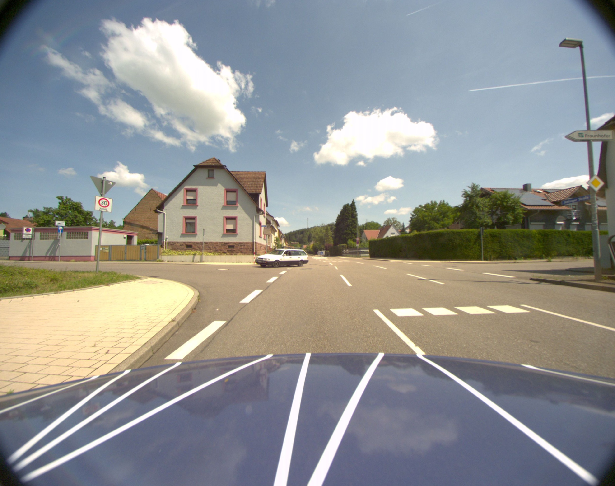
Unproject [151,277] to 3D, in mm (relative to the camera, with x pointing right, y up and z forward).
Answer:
(-7740, -1584, 10622)

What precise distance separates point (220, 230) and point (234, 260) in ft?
11.6

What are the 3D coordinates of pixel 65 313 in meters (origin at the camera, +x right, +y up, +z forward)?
(-5.42, -1.51, 4.81)

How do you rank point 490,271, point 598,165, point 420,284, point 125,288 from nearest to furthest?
point 125,288
point 420,284
point 598,165
point 490,271

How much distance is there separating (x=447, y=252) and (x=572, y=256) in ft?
42.1

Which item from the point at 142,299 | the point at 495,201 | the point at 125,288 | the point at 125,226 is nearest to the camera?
the point at 142,299

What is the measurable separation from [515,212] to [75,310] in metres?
31.2

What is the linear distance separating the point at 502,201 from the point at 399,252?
36.9ft

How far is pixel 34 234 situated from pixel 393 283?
3224cm

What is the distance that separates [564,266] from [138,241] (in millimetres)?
44152

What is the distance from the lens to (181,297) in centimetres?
674

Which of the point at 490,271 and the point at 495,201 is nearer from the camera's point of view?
the point at 490,271

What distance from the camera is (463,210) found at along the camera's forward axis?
23940 mm

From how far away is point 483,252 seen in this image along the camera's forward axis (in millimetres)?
20331

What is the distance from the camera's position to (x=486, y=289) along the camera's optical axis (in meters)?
8.07

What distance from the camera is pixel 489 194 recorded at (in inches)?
1082

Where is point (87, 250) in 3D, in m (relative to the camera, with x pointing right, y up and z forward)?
(-20.93, -0.50, 20.46)

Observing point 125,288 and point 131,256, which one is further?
point 131,256

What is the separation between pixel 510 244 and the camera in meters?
20.6

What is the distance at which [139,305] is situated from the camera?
5.62 m

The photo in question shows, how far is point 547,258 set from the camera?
21117 millimetres

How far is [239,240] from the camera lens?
844 inches

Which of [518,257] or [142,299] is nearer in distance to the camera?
[142,299]
